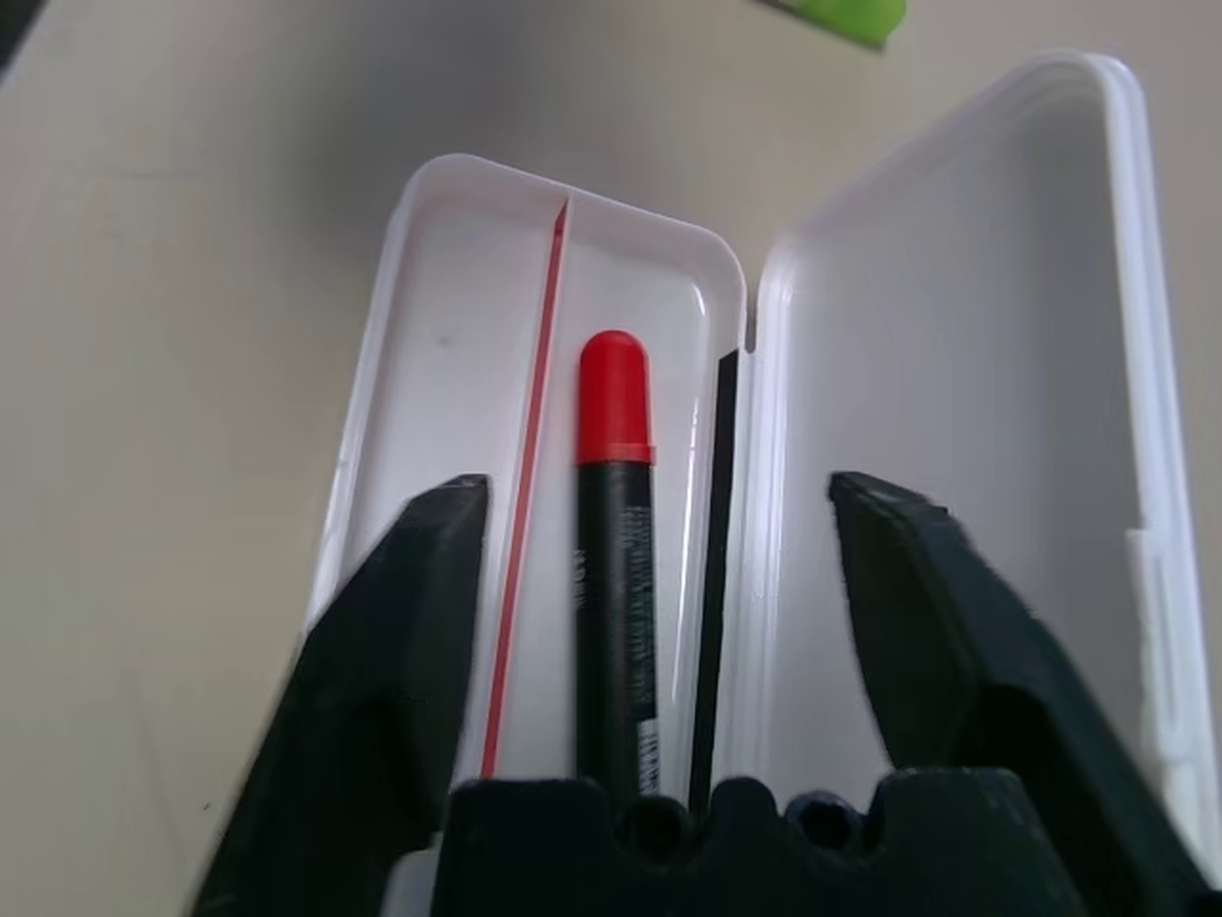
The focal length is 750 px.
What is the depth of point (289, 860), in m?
0.061
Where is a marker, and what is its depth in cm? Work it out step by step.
Pixel: (613, 564)
Opposite edges: (575, 568), (651, 567)
Size in pixels = sqrt((651 - 575)**2 + (568 - 567)**2) = 76 px
Physical size ~ 1.6 cm
Distance = focal length * physical size / size in pixels = 750 * 1.6 / 76 = 15.8 cm
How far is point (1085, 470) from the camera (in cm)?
10.9
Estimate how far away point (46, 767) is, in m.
0.133
